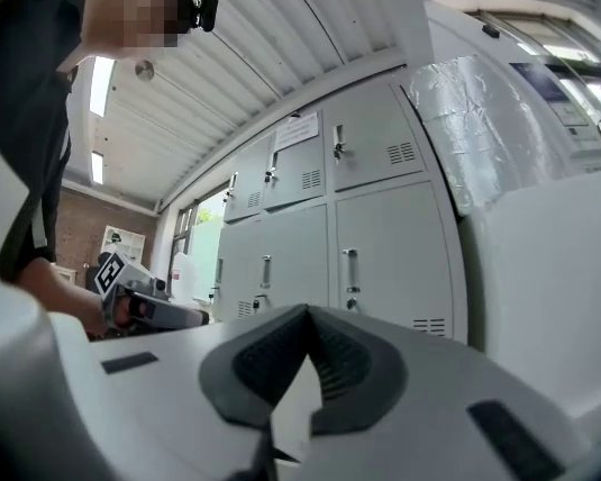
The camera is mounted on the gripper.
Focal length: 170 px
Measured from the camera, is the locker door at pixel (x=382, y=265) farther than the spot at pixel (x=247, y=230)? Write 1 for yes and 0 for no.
0
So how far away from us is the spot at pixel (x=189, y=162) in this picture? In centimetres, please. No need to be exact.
240 centimetres
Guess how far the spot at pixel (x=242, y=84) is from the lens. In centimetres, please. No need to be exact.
124 centimetres
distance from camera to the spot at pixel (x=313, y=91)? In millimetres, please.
1171 millimetres
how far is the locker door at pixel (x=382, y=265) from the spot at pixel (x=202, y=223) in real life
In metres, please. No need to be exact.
2.94 metres
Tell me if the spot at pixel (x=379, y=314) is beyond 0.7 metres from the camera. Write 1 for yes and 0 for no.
0
